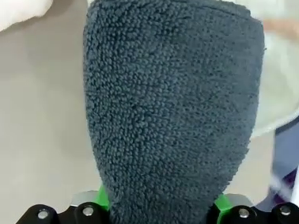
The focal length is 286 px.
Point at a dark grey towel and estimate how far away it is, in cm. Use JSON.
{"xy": [174, 107], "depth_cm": 9.1}
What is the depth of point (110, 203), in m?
0.104
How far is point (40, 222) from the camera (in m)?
0.094
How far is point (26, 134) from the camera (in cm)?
34.9
